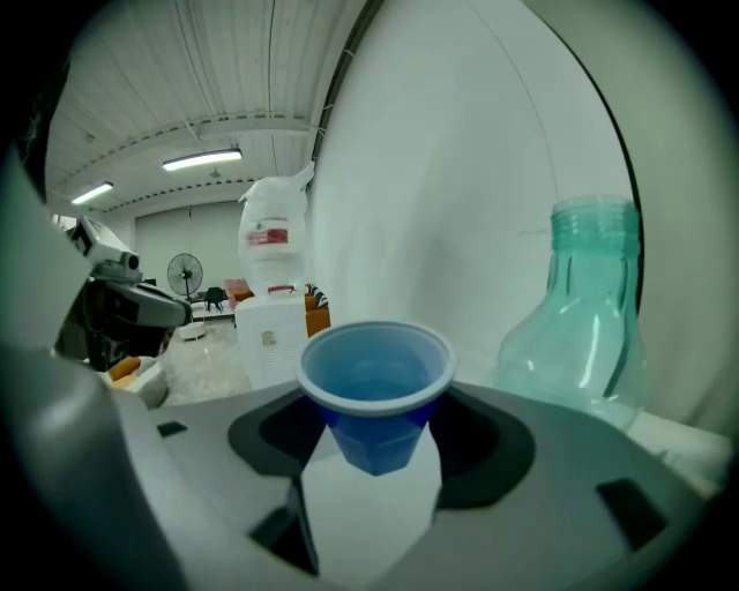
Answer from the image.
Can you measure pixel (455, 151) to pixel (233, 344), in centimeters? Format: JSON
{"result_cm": 324.9}

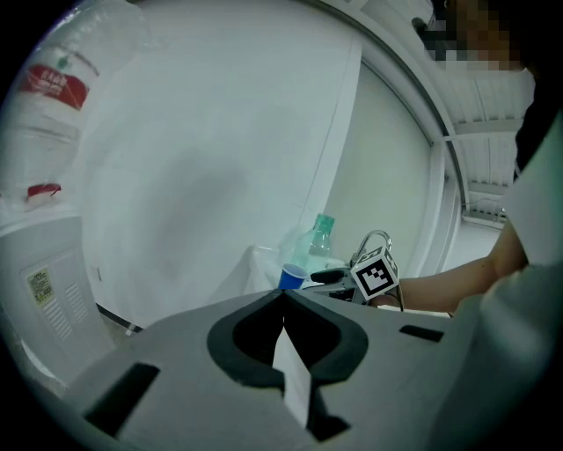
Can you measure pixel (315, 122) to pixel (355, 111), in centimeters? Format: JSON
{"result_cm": 52.0}

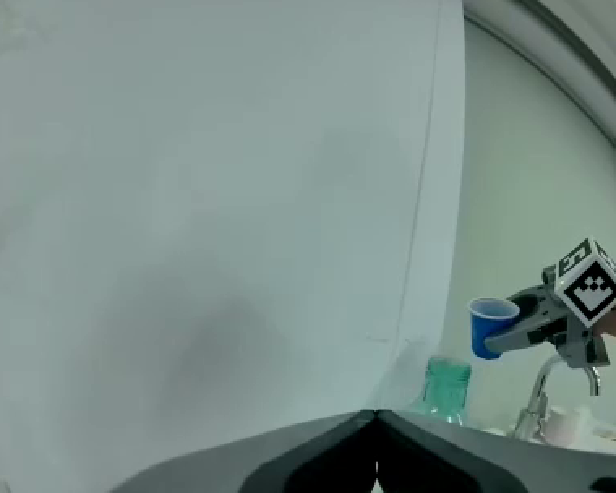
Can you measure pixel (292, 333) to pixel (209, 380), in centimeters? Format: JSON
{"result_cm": 15.8}

